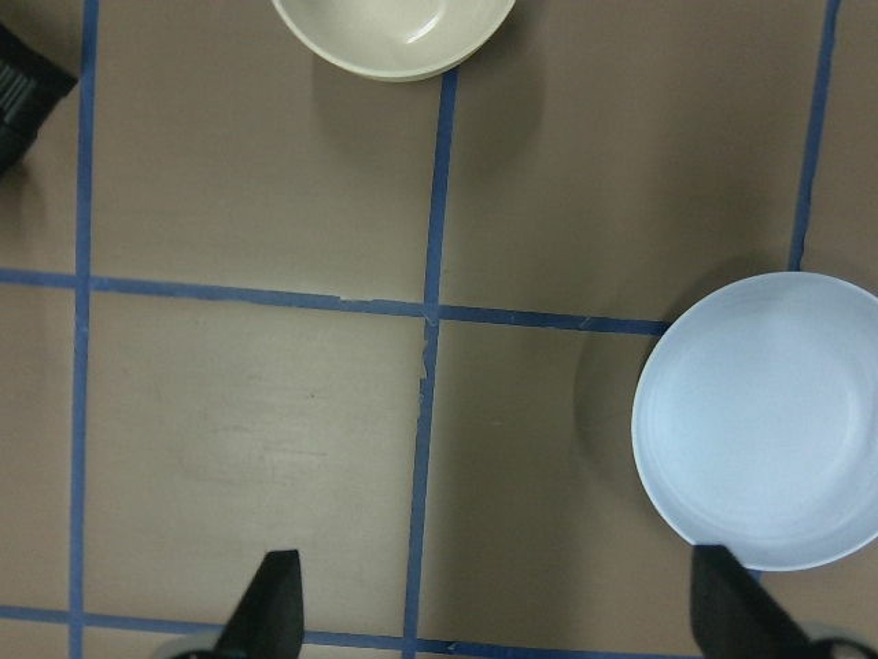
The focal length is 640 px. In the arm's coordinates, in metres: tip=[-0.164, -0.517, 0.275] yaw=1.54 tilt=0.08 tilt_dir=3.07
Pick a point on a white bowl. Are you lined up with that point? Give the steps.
White bowl: at (755, 424)
Spot straight below the gripper: (463, 400)
Gap right in the image ≈ 0.202 m
Gap up in the image ≈ -0.021 m
Image right, in the arm's axes = (cos(yaw), sin(yaw)) = (cos(1.54), sin(1.54)) = (0.031, 1.000)
Image up, in the arm's axes = (-sin(yaw), cos(yaw)) = (-1.000, 0.031)
Move = gap right × image right + gap up × image up = 0.202 × (0.031, 1.000) + (-0.021) × (-1.000, 0.031) = (0.027, 0.201) m
New position = tip + move = (-0.164, -0.517) + (0.027, 0.201) = (-0.137, -0.316) m
Length of the move = √(0.027² + 0.201²) = 0.203 m
Lined up (within 0.02 m)? 0.203 ≥ 0.02, so no
